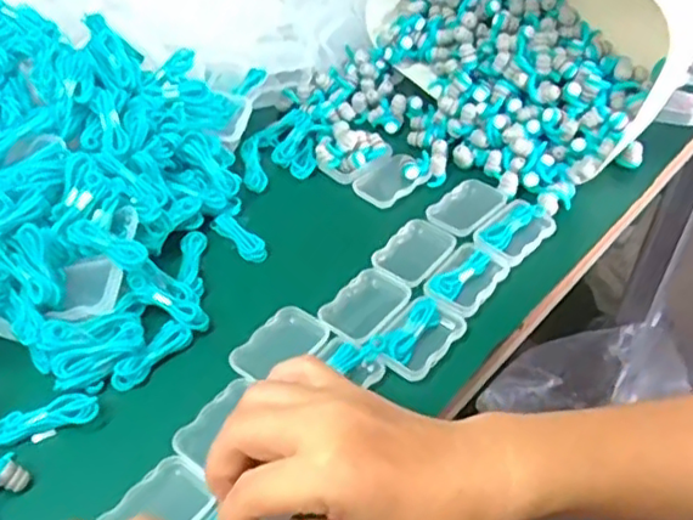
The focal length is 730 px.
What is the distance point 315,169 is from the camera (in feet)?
1.798

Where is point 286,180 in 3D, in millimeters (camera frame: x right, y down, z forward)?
(-45, -60, 547)

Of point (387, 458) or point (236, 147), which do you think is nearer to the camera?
point (387, 458)

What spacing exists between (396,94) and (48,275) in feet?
1.050

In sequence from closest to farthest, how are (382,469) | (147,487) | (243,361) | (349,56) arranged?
(382,469), (147,487), (243,361), (349,56)

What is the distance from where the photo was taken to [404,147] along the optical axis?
570 millimetres

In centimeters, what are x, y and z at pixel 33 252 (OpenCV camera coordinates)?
(-18.3, -0.5, 42.5)

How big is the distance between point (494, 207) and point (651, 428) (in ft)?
0.745

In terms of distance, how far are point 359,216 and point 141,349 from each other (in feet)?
0.628

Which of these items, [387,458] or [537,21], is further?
[537,21]

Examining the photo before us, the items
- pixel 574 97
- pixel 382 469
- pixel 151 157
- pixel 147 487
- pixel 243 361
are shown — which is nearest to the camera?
pixel 382 469

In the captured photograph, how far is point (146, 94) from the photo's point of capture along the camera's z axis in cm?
50.5

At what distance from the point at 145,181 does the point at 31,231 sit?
8.1 cm

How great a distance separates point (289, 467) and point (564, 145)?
0.345 m

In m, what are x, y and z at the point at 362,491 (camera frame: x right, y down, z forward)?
(0.006, 0.091, 0.286)

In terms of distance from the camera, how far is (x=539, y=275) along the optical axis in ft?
1.592

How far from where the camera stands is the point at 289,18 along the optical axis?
644 millimetres

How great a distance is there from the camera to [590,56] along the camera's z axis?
549mm

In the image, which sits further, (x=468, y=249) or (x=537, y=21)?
(x=537, y=21)

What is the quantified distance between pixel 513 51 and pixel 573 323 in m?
0.910

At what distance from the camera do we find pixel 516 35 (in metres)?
0.553

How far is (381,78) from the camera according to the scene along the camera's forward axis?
2.066 feet

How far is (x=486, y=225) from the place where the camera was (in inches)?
19.31
